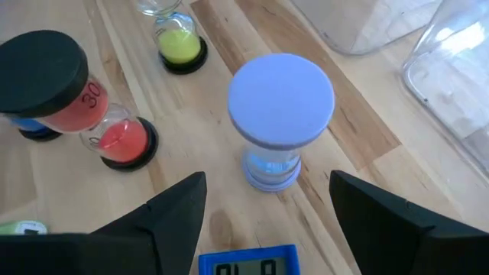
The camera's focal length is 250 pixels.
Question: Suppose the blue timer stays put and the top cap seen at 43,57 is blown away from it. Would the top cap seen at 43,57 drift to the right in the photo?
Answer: no

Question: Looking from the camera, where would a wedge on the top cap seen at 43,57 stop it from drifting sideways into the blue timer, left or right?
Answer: right

